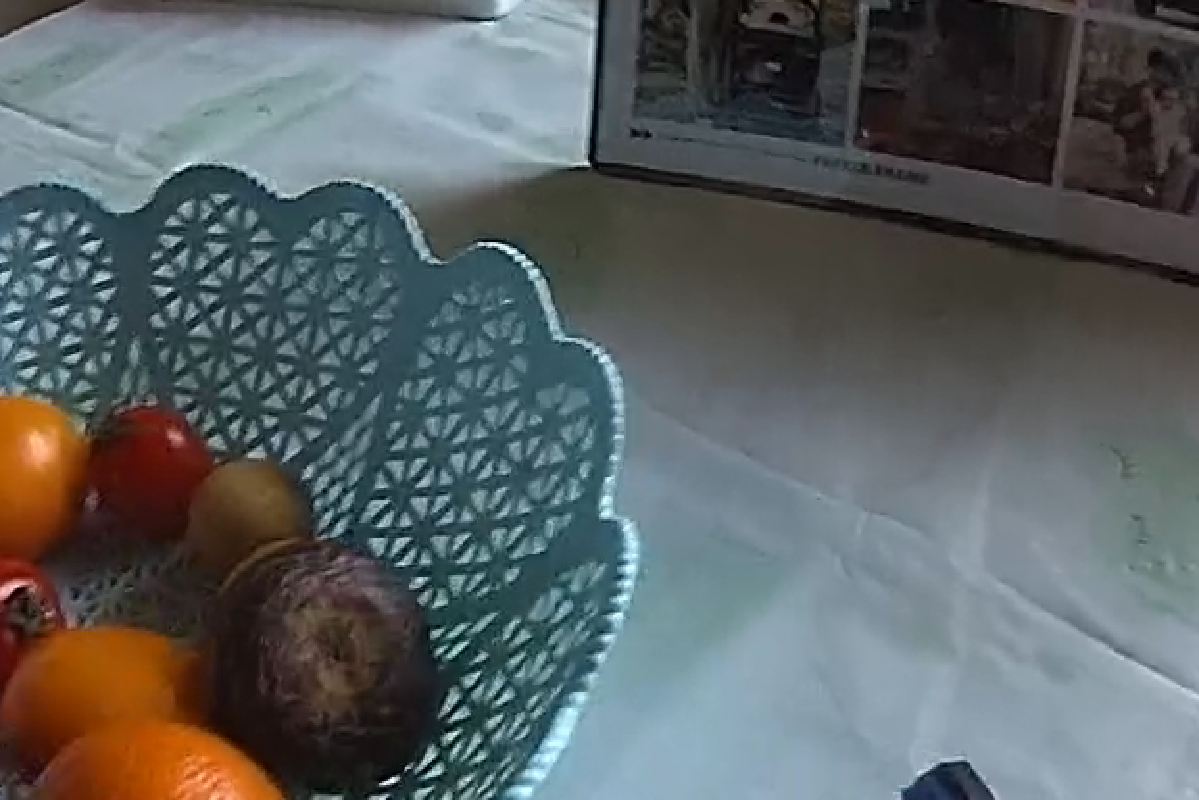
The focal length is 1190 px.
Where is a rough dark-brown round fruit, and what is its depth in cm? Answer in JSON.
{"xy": [319, 639], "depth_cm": 18.2}
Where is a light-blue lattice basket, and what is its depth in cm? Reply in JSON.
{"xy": [425, 395], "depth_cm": 23.9}
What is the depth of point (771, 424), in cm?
27.1
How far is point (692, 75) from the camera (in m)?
0.346
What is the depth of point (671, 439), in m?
0.270
